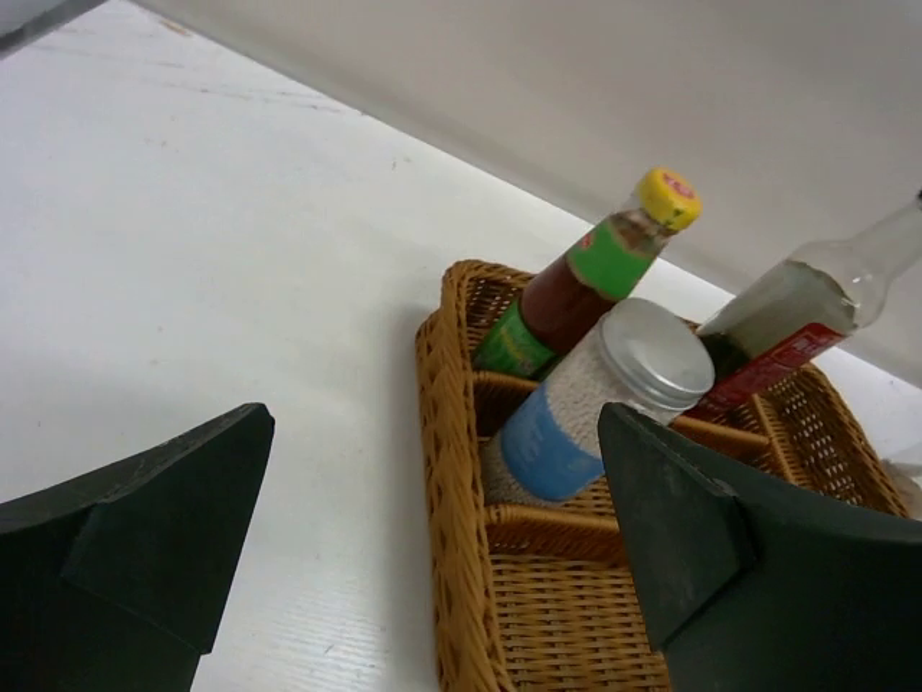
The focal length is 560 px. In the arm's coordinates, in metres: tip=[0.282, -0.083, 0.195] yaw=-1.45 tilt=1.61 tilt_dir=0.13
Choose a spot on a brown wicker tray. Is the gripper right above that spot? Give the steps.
Brown wicker tray: at (533, 587)
Where the gripper would land: (281, 614)
Gap right in the image ≈ 0.139 m
Gap up in the image ≈ 0.028 m
Image right, in the arm's axes = (cos(yaw), sin(yaw)) = (cos(-1.45), sin(-1.45)) = (0.121, -0.993)
Image up, in the arm's axes = (-sin(yaw), cos(yaw)) = (0.993, 0.121)
Move = gap right · image right + gap up · image up = 0.139 · (0.121, -0.993) + 0.028 · (0.993, 0.121) = (0.045, -0.135) m
Target = tip + move = (0.282, -0.083) + (0.045, -0.135) = (0.327, -0.218) m
Distance to move = √(0.045² + (-0.135)²) = 0.142 m
Lined up (within 0.02 m)? 0.142 ≥ 0.02, so no
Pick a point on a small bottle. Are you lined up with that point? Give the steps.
Small bottle: at (600, 270)
Where the gripper would land: (281, 614)
Gap right in the image ≈ 0.106 m
Gap up in the image ≈ 0.141 m
Image right, in the arm's axes = (cos(yaw), sin(yaw)) = (cos(-1.45), sin(-1.45)) = (0.121, -0.993)
Image up, in the arm's axes = (-sin(yaw), cos(yaw)) = (0.993, 0.121)
Move = gap right · image right + gap up · image up = 0.106 · (0.121, -0.993) + 0.141 · (0.993, 0.121) = (0.153, -0.088) m
Target = tip + move = (0.282, -0.083) + (0.153, -0.088) = (0.435, -0.171) m
Distance to move = √(0.153² + (-0.088)²) = 0.177 m
Lined up (within 0.02 m)? 0.177 ≥ 0.02, so no
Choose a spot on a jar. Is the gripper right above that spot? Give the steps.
Jar: at (638, 359)
Where the gripper would land: (281, 614)
Gap right in the image ≈ 0.106 m
Gap up in the image ≈ 0.074 m
Image right, in the arm's axes = (cos(yaw), sin(yaw)) = (cos(-1.45), sin(-1.45)) = (0.121, -0.993)
Image up, in the arm's axes = (-sin(yaw), cos(yaw)) = (0.993, 0.121)
Move = gap right · image right + gap up · image up = 0.106 · (0.121, -0.993) + 0.074 · (0.993, 0.121) = (0.086, -0.096) m
Target = tip + move = (0.282, -0.083) + (0.086, -0.096) = (0.368, -0.179) m
Distance to move = √(0.086² + (-0.096)²) = 0.129 m
Lined up (within 0.02 m)? 0.129 ≥ 0.02, so no
